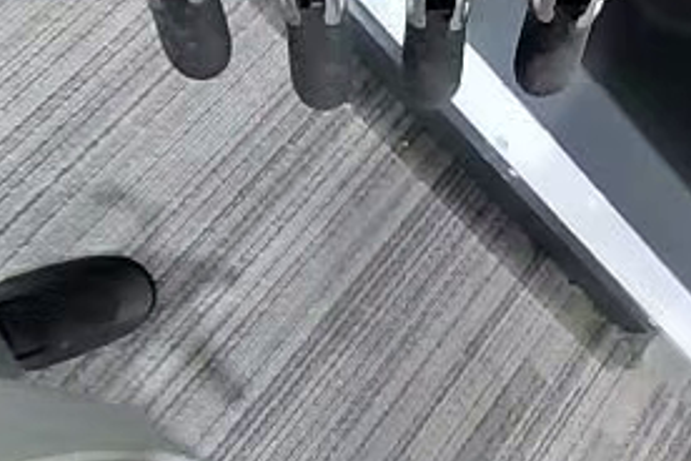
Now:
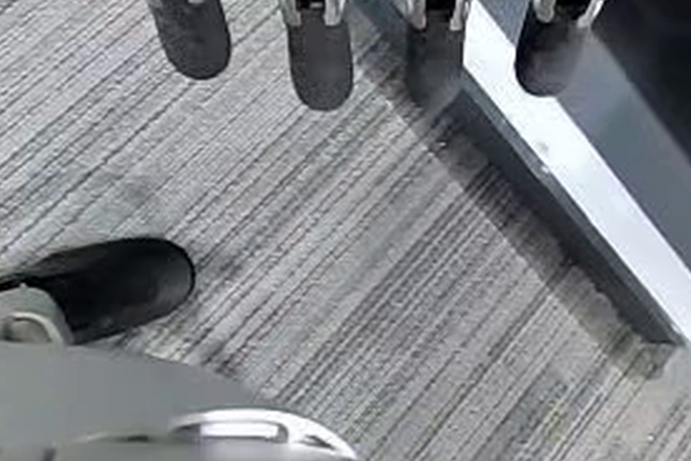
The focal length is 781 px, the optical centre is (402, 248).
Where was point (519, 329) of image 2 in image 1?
[494, 326]
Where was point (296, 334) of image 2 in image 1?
[265, 345]
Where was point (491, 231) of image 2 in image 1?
[460, 229]
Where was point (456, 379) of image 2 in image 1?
[433, 381]
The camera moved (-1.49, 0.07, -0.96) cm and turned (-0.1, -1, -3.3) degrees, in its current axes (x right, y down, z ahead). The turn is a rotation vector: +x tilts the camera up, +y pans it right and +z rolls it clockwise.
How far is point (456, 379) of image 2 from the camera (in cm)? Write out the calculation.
Same point in image 1: (433, 381)
Lens distortion: small
With the camera's turn undone = (433, 381) rotated by (0.1, 1, 3.3) degrees = (439, 382)
Disparity in x = 439 - 456 = -17 px
Pixels from centre = 439 - 402 = 37 px
Depth = (focal length * move right - pixels from centre * move ahead) / disparity = (781 * (-1.49) - 37 * (-0.96)) / (-17) = (-1163.69 - (-35.52)) / (-17) = -1128.17 / (-17) = 66.4 cm
